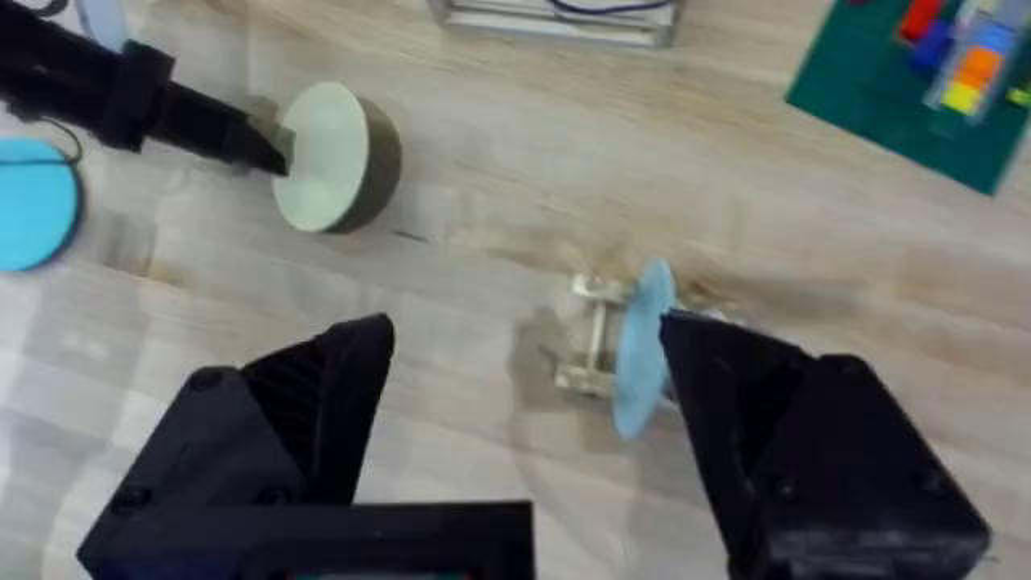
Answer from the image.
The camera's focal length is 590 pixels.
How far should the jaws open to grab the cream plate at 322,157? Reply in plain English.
It measures about 9 cm.
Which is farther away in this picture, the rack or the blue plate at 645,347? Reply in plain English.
The rack sits farther back.
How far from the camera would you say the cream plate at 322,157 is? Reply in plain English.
It's roughly 45 cm from the lens.
